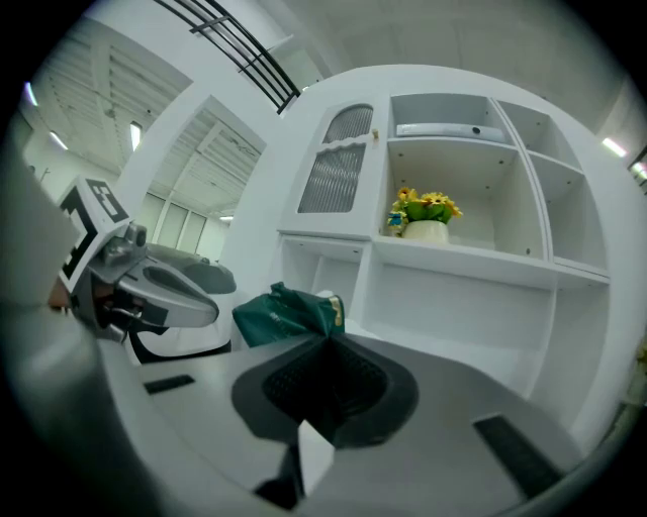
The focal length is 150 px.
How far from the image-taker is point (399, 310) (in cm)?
47.5

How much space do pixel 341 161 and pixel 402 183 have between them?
26.7 centimetres

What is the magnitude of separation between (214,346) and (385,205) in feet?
3.106

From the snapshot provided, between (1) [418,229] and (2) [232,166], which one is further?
(2) [232,166]

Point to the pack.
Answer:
[284, 312]

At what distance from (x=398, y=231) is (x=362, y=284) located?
0.176m

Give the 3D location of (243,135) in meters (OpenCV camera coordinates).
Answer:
(-0.923, -1.340, 1.289)

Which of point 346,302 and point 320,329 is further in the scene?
point 346,302

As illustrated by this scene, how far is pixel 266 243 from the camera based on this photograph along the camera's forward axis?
0.888 m

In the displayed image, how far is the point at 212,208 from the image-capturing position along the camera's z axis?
15.027 feet

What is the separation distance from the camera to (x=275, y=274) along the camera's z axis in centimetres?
45.6

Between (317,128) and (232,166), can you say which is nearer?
(317,128)

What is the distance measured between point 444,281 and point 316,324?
0.510m

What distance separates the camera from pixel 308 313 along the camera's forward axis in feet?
0.365

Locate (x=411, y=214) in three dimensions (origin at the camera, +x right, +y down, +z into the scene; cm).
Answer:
(21.7, -11.0, 35.5)

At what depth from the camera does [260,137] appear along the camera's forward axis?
1318mm

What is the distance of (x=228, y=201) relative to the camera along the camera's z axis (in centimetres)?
378.5

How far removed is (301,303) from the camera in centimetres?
11.6
